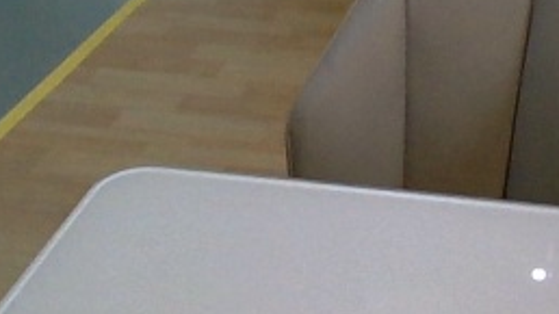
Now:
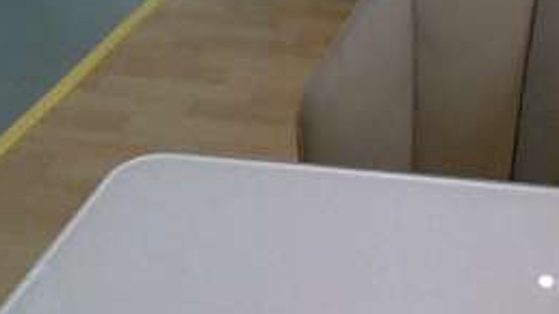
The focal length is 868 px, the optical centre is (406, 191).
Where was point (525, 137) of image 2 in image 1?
[519, 148]
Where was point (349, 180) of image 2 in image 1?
[339, 197]
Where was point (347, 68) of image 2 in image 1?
[338, 79]
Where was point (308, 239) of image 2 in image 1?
[296, 260]
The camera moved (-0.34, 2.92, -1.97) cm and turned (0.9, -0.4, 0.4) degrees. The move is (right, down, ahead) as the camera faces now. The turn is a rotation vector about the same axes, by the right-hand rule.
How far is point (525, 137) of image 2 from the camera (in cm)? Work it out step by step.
Match in image 1: (519, 148)
Lens distortion: small
Corrected for the turn = (519, 148) rotated by (-0.9, 0.4, -0.4) degrees = (525, 161)
Disparity in y = 161 - 137 = 24 px
Pixels from centre = 161 - 191 = -30 px
Depth = (focal length * move down - pixels from centre * move ahead) / disparity = (868 * 2.92 - (-30) * (-1.97)) / 24 = (2534.56 - 59.1) / 24 = 2475.46 / 24 = 103.1 cm
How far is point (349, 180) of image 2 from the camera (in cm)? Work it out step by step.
Match in image 1: (339, 197)
Lens distortion: small
Corrected for the turn = (339, 197) rotated by (-0.9, 0.4, -0.4) degrees = (345, 211)
Disparity in y = 211 - 180 = 31 px
Pixels from centre = 211 - 191 = 20 px
Depth = (focal length * move down - pixels from centre * move ahead) / disparity = (868 * 2.92 - 20 * (-1.97)) / 31 = (2534.56 - (-39.4)) / 31 = 2573.96 / 31 = 83.0 cm
